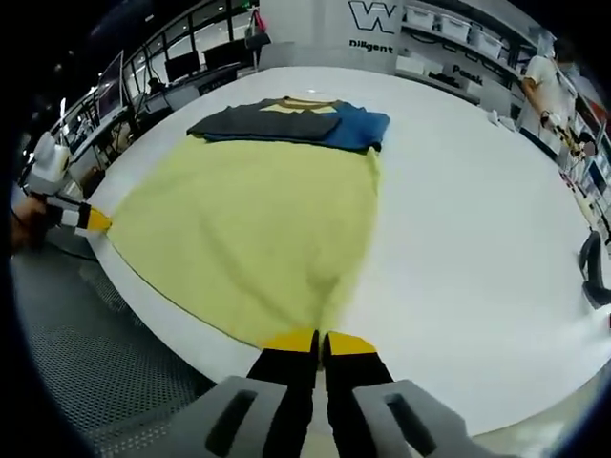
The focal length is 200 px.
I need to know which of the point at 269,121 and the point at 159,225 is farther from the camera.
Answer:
point at 269,121
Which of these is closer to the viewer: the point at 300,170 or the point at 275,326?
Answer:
point at 275,326
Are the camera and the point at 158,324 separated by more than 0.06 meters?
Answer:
yes
